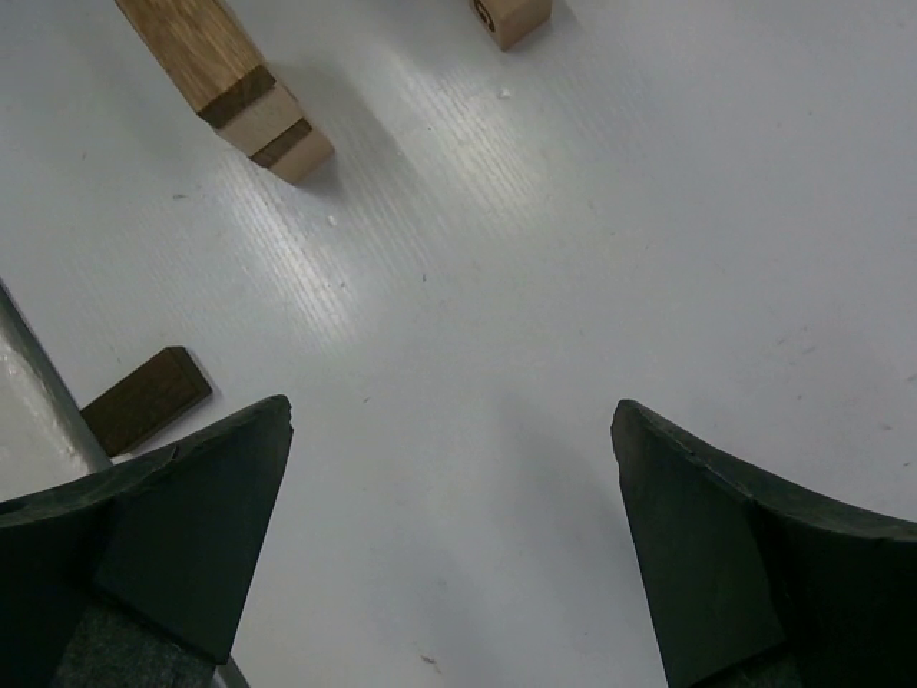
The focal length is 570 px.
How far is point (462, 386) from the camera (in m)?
0.283
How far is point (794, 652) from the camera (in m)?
0.068
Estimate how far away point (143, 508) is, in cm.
8.5
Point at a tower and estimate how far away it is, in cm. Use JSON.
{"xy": [229, 72], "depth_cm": 19.9}
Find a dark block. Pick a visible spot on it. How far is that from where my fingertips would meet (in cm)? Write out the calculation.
Where the fingertips would meet: pixel (449, 410), depth ≈ 14.9 cm
Dark block: pixel (143, 402), depth ≈ 28.3 cm
Ahead = object depth − fingertip depth = 28.3 − 14.9 = 13.4 cm
Right of the fingertips ≈ -16.0 cm
Down from the fingertips ≈ 1.3 cm
Straight-line distance = √(ahead² + right² + down²) = √(13.4² + (-16.0)² + 1.3²) = 20.9 cm
